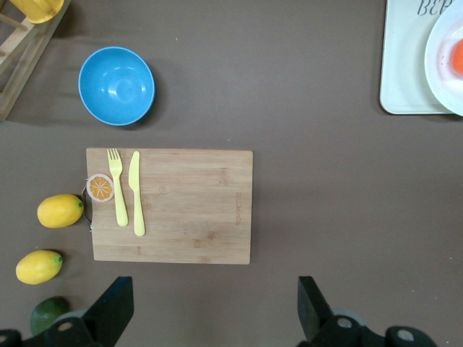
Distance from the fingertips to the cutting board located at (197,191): 402 millimetres.
